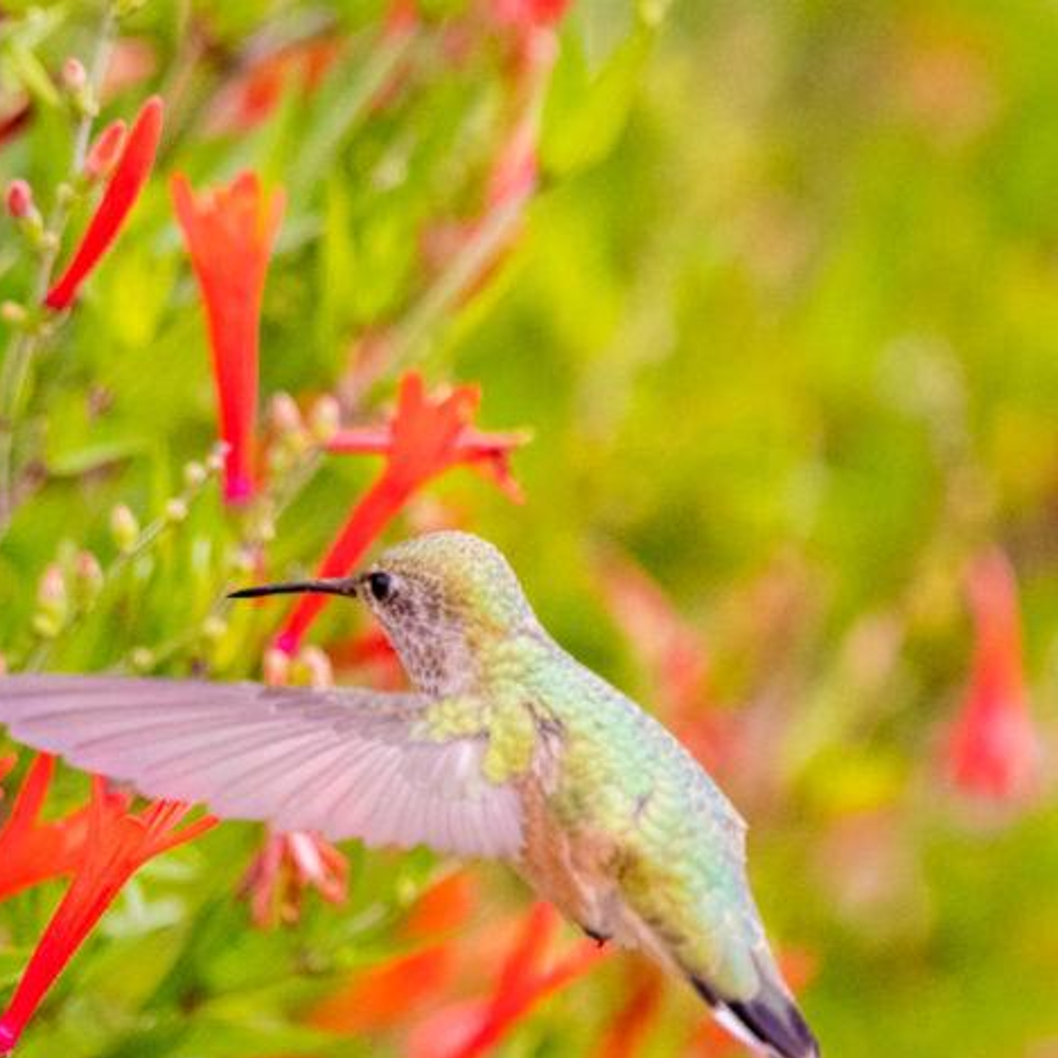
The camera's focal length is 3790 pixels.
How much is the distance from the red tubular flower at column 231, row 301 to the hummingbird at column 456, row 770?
about 0.061 meters
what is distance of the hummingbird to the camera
about 0.445 meters
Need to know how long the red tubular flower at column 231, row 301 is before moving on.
about 0.036 meters
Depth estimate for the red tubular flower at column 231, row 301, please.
about 0.439 meters
